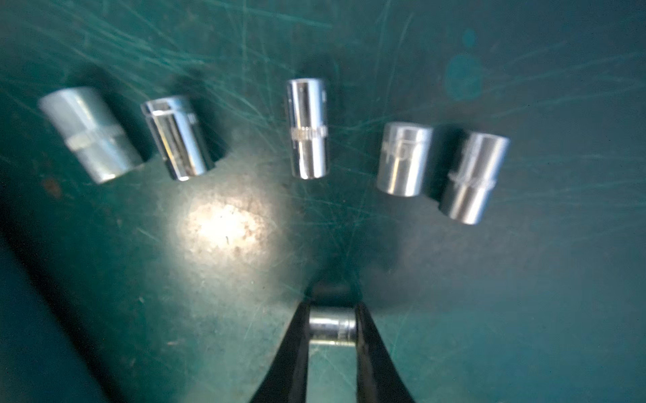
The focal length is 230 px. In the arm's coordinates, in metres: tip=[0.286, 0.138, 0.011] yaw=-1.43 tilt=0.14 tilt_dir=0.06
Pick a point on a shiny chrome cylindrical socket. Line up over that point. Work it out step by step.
Shiny chrome cylindrical socket: pixel (75, 108)
Spot straight below the gripper: (322, 324)
Gap right in the picture ≈ -0.067 m
Gap up in the picture ≈ 0.079 m
Picture right, in the arm's axes = (cos(yaw), sin(yaw)) = (cos(-1.43), sin(-1.43)) = (0.140, -0.990)
Picture up, in the arm's axes = (-sin(yaw), cos(yaw)) = (0.990, 0.140)
Move = gap right * picture right + gap up * picture up = -0.067 * (0.140, -0.990) + 0.079 * (0.990, 0.140) = (0.069, 0.077) m
Goal = tip + move = (0.286, 0.138) + (0.069, 0.077) = (0.355, 0.215) m
Distance to move = sqrt(0.069^2 + 0.077^2) = 0.103 m
Lined up already (within 0.02 m)? 0.103 >= 0.02, so no
